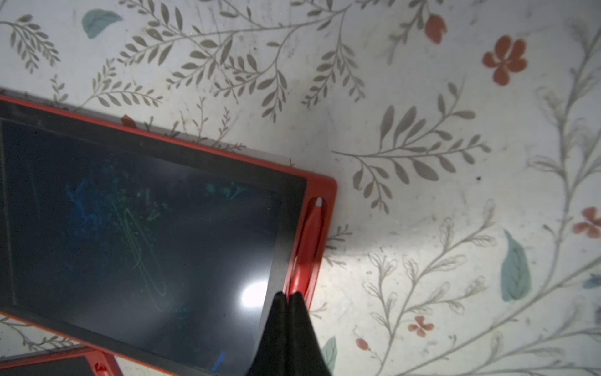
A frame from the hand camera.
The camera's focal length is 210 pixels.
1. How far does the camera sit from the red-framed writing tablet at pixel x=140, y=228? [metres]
0.122 m
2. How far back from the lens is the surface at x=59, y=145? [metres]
0.119 m
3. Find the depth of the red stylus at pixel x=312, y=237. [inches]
4.2 in
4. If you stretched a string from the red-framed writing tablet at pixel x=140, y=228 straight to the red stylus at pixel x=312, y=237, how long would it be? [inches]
3.9 in
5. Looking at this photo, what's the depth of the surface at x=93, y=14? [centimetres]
10.6 cm
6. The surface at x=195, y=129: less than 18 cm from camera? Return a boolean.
true
